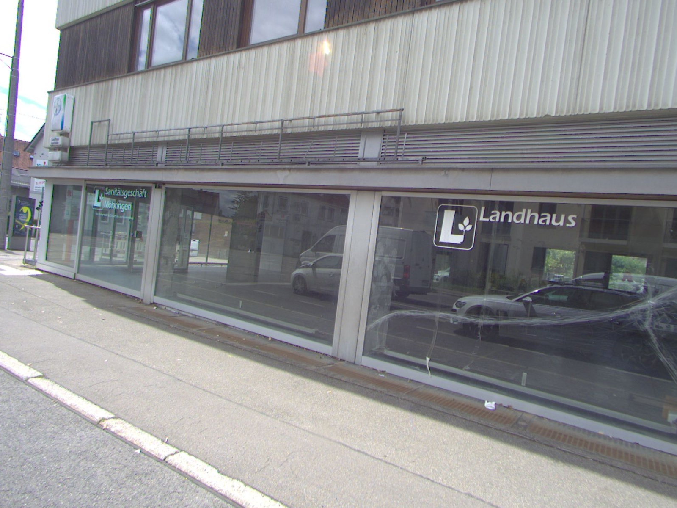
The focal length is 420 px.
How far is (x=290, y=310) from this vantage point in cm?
872

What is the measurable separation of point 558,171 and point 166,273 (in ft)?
24.2

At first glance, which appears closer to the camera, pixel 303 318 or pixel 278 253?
pixel 303 318

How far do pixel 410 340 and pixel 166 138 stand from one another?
19.2ft

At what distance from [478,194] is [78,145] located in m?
9.71

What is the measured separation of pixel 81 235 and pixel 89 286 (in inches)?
51.0

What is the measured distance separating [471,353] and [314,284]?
22.2ft

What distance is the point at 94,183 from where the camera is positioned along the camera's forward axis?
32.8ft

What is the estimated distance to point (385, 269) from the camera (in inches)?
231

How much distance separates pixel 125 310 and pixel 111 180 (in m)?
2.92

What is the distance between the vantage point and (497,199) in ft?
15.3

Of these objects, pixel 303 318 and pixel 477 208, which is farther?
pixel 303 318

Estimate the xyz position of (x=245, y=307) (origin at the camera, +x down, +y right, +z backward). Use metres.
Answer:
(1.03, -1.86, -8.49)

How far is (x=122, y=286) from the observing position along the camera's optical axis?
30.1 feet

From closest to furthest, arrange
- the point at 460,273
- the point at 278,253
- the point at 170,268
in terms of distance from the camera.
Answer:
the point at 170,268, the point at 460,273, the point at 278,253

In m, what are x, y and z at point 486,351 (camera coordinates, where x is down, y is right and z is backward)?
(1.59, 2.51, -6.89)

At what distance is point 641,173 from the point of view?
3.59 meters

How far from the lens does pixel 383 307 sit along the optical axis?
19.5 feet

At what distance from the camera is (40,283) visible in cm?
964

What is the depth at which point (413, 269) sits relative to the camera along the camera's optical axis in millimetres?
17805

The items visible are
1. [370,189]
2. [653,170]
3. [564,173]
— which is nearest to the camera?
[653,170]

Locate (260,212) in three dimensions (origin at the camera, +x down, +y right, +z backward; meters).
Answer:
(-1.24, -2.44, -13.36)
